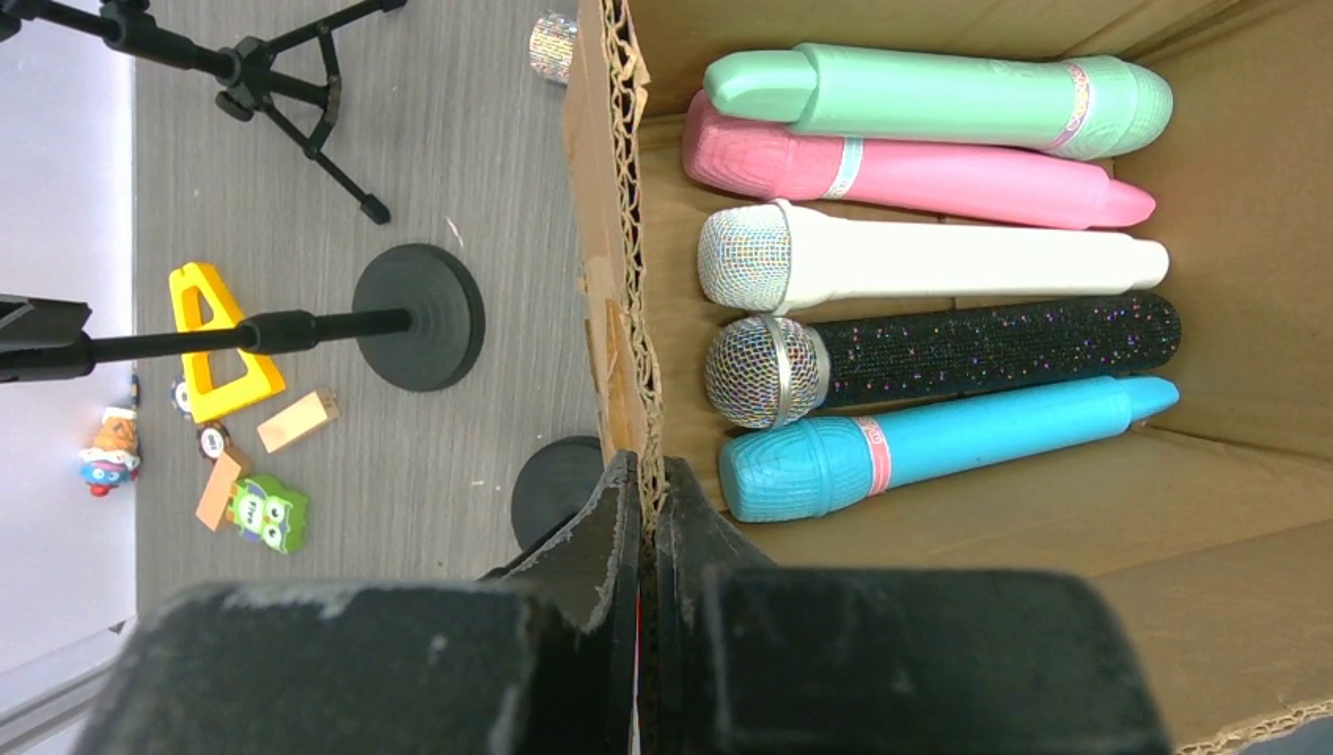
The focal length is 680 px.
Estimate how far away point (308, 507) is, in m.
0.573
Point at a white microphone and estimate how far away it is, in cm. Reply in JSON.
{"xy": [789, 258], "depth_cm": 27.8}
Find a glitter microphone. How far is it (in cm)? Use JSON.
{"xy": [789, 368], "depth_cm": 27.8}
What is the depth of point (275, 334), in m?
0.380
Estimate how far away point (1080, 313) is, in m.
0.321
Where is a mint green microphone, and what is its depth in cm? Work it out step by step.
Position in the image: (1080, 109)
Edges: (936, 140), (940, 55)
Apparent span = √((940 − 936)² + (140 − 55)²) = 85 px
Physical span ≈ 3.3 cm
Distance = focal length × physical span / apparent span = 680 × 3.3 / 85 = 26.4 cm
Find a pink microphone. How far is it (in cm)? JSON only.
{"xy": [1002, 184], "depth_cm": 30.6}
